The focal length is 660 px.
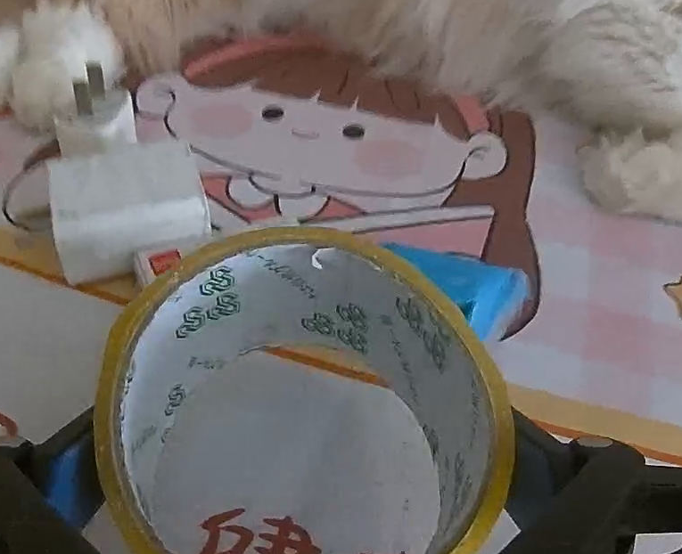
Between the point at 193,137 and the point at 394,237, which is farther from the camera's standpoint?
the point at 193,137

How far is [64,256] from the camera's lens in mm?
197

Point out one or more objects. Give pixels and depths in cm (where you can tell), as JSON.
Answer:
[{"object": "blue packet", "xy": [464, 289]}, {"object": "yellow tape roll", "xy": [304, 332], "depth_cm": 14.8}]

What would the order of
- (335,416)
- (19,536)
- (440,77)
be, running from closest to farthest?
1. (19,536)
2. (335,416)
3. (440,77)

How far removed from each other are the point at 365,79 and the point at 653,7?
0.464 ft

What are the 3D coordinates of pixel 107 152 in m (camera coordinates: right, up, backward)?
(-0.080, 0.043, -0.218)

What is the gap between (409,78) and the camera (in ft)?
1.015

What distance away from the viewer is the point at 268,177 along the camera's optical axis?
25.6 cm

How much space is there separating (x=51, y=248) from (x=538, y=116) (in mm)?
222

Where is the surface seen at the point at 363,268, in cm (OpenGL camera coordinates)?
(0.4, 0.2, -12.9)

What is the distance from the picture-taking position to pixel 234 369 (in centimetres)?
19.5

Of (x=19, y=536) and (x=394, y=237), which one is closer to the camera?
(x=19, y=536)

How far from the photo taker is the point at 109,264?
0.206m

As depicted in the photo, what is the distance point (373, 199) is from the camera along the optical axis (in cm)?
25.2

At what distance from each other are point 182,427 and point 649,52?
23.8 cm

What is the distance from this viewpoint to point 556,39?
27.5 centimetres

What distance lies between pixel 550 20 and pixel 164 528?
0.825 feet

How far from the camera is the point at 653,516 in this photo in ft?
0.269
